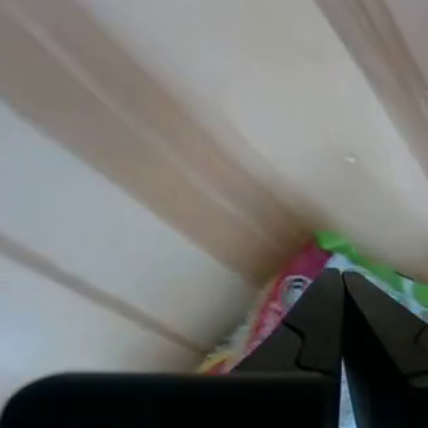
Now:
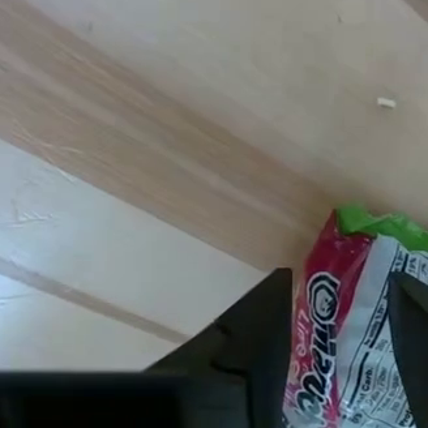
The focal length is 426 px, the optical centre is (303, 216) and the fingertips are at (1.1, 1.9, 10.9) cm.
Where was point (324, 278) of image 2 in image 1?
[300, 280]
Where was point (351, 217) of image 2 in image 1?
[324, 239]
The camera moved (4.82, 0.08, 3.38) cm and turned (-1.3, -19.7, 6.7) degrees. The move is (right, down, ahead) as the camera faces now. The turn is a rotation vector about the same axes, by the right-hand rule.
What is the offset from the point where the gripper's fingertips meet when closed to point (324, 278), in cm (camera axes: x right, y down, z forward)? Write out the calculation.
Match in image 1: (300, 280)
Lens distortion: small
Corrected for the turn = (300, 280) rotated by (1.3, 19.7, -6.7) degrees = (459, 265)
Parallax in x = 459 - 324 = 135 px
Pixels from centre = 459 - 303 = 156 px
Depth = (focal length × move right - pixels from centre × move ahead) / parallax = (426 × 4.82 - 156 × 3.38) / 135 = (2053.32 - 527.28) / 135 = 1526.04 / 135 = 11.3 cm
Right of the camera = (x - centre x) × depth / focal length = (324 - 303) × 11.3 / 426 = 0.6 cm
Down from the camera = (y - centre y) × depth / focal length = (278 - 216) × 11.3 / 426 = 1.6 cm
Offset = (right, down, depth) - fingertips = (0.6, 1.6, 11.3) - (1.1, 1.9, 10.9) = (-0.5, -0.3, 0.4) cm
Between the fingers? yes
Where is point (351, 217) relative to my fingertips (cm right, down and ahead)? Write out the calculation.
Match in image 1: (324, 239)
Lens distortion: small
Corrected for the turn = (324, 239) rotated by (1.3, 19.7, -6.7) degrees = (481, 219)
Parallax in x = 481 - 351 = 130 px
Pixels from centre = 481 - 303 = 178 px
Depth = (focal length × move right - pixels from centre × move ahead) / parallax = (426 × 4.82 - 178 × 3.38) / 130 = (2053.32 - 601.64) / 130 = 1451.68 / 130 = 11.2 cm
Right of the camera = (x - centre x) × depth / focal length = (351 - 303) × 11.2 / 426 = 1.3 cm
Down from the camera = (y - centre y) × depth / focal length = (217 - 216) × 11.2 / 426 = 0.0 cm
Offset = (right, down, depth) - fingertips = (1.3, 0.0, 11.2) - (1.1, 1.9, 10.9) = (0.2, -1.9, 0.3) cm
Between the fingers? maybe
